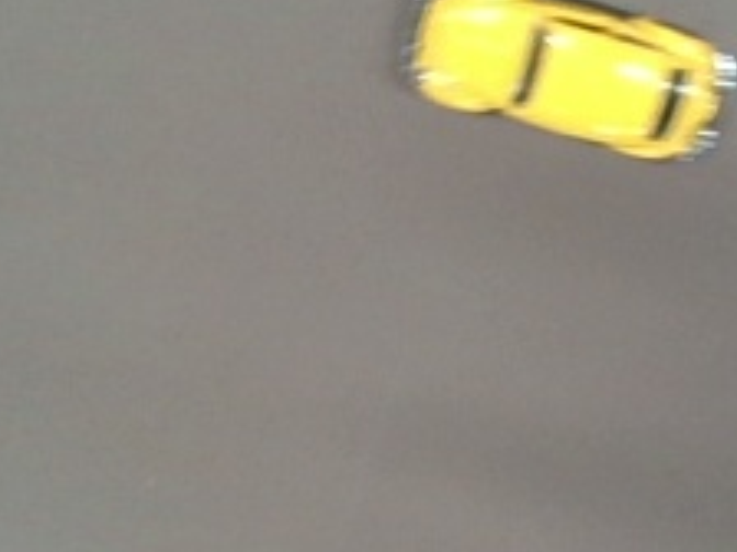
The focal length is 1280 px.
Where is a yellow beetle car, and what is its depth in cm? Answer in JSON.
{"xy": [570, 64], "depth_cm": 42.3}
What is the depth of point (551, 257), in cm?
48.5
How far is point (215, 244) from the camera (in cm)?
48.0
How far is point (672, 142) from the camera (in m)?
0.44
